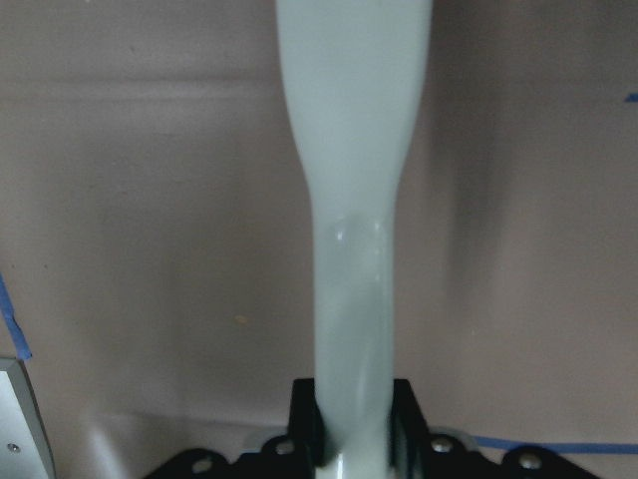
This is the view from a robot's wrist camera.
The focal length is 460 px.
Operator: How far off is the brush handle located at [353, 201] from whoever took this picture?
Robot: 12.8 centimeters.
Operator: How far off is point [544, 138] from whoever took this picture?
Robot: 21.8 centimeters.
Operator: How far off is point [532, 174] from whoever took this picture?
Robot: 22.5 centimeters.
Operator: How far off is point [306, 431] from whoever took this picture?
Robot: 12.2 centimeters.
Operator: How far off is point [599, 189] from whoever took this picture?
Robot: 22.6 centimeters.
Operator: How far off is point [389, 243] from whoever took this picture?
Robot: 13.4 centimeters.
